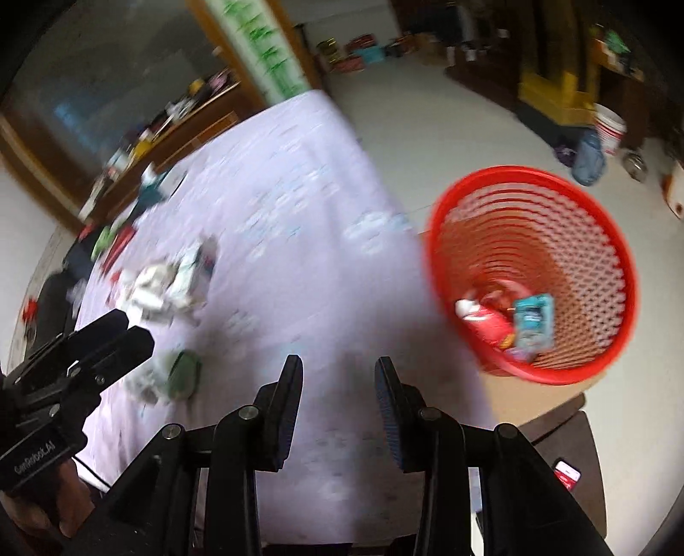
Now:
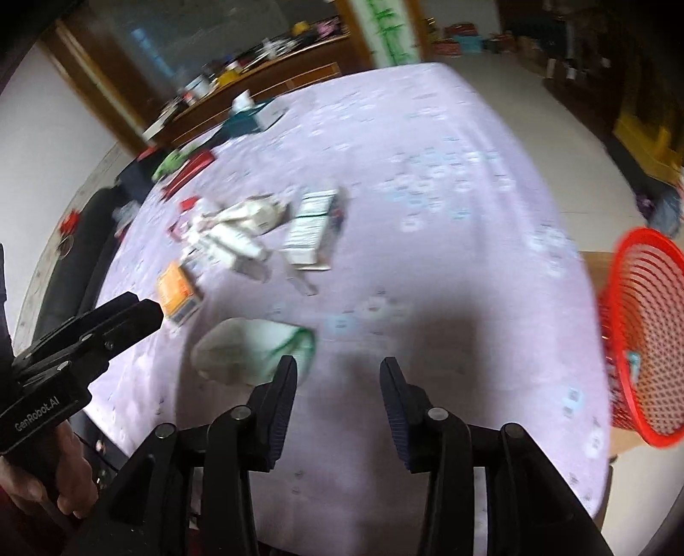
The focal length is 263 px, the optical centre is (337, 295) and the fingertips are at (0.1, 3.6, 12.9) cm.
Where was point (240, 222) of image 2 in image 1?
[151, 284]
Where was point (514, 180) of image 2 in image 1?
[339, 184]
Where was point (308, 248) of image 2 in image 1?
[184, 291]
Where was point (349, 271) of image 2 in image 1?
[217, 302]
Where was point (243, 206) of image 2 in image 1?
[147, 271]
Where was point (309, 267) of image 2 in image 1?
[191, 306]
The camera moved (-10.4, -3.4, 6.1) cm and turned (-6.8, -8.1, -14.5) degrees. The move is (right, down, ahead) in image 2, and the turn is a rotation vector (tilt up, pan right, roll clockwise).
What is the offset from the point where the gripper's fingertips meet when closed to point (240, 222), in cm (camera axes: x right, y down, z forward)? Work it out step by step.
In image 1: (151, 284)
Lens distortion: too large to triangulate
Estimated depth ≈ 30.0 cm
Right of the camera ≈ -12.0 cm
Down from the camera ≈ -8.9 cm
From the fingertips = (right, down, depth) - fingertips = (-12.0, -8.9, 30.0) - (0.1, 3.6, 12.9) = (-12.1, -12.5, 17.1) cm
Is that point where the fingertips would close? no
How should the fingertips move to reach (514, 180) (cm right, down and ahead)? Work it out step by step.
In image 1: (339, 184)
Lens distortion: too large to triangulate
Estimated depth ≈ 21.3 cm
Right of the camera ≈ 18.8 cm
Down from the camera ≈ -12.2 cm
From the fingertips = (right, down, depth) - fingertips = (18.8, -12.2, 21.3) - (0.1, 3.6, 12.9) = (18.7, -15.8, 8.4) cm
Is that point where the fingertips would close? no
